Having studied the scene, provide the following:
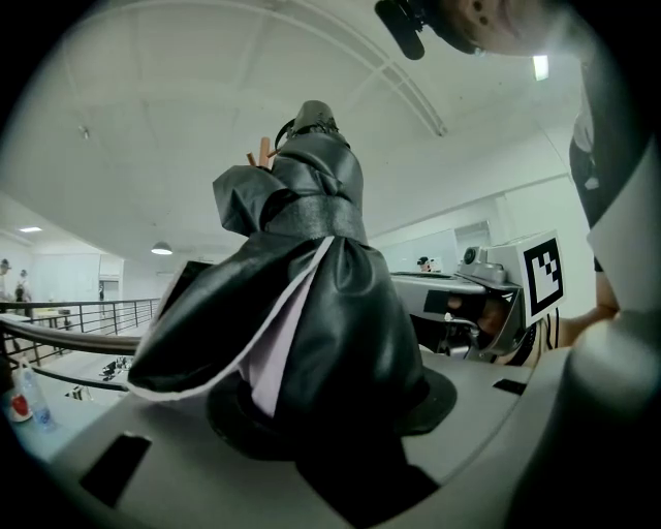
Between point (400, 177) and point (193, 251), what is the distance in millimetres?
6607

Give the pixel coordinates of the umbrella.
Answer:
(309, 301)

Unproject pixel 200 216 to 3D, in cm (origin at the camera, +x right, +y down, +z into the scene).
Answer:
(-355.3, -137.2, 346.1)

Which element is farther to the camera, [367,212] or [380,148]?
[367,212]

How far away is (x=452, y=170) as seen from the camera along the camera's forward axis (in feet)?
5.960

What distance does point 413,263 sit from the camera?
4001 millimetres

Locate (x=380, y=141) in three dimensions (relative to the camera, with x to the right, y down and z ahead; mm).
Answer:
(869, -2170, 2204)

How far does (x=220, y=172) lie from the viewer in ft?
7.942

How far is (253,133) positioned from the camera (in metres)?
1.849

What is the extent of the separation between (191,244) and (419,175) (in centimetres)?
679.1

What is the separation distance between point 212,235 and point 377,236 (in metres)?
5.155

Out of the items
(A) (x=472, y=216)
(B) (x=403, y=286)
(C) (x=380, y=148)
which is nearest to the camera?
(B) (x=403, y=286)

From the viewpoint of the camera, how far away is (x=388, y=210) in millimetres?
2825

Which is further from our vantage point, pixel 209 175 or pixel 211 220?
pixel 211 220

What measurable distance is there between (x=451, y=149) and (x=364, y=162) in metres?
1.599

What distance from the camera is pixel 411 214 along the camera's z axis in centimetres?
250.1

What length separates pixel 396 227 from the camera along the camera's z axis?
2.762 m

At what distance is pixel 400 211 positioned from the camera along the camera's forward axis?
265.2 cm
